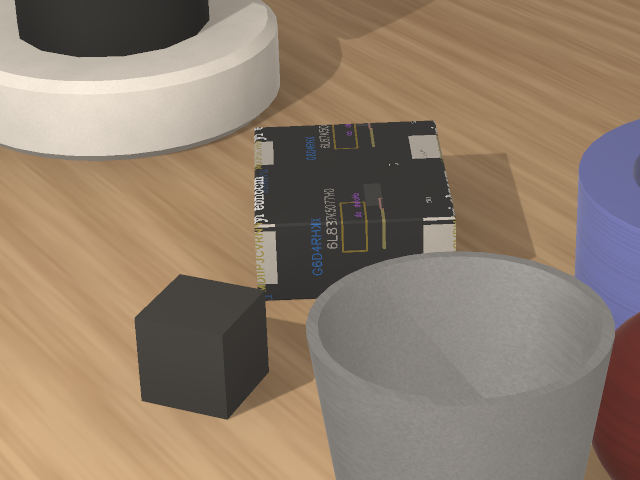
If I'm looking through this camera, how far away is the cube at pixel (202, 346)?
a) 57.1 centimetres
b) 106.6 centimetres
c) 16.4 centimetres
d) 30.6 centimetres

a) 57.1 centimetres

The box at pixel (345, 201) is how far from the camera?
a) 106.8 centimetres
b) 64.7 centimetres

b) 64.7 centimetres

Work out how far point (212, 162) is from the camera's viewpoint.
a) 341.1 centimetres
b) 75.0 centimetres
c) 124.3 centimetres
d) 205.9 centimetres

b) 75.0 centimetres

